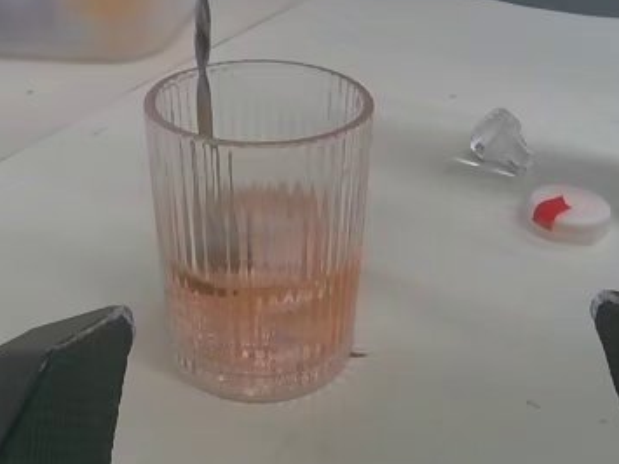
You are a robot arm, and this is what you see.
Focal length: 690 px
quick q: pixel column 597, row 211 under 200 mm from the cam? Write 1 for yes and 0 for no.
0
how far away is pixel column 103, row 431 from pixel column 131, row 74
About 439 mm, straight-line.
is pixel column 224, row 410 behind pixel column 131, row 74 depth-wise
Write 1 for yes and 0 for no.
0
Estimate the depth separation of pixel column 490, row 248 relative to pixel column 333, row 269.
About 100 mm further away.
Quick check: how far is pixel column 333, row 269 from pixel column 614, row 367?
approx 123 mm
